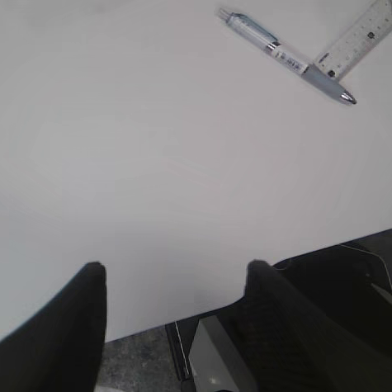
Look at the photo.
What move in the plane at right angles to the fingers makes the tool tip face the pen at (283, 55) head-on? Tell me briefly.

99 mm right and 49 mm up, then it's aligned.

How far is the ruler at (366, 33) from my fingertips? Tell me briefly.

My estimate: 355 mm.

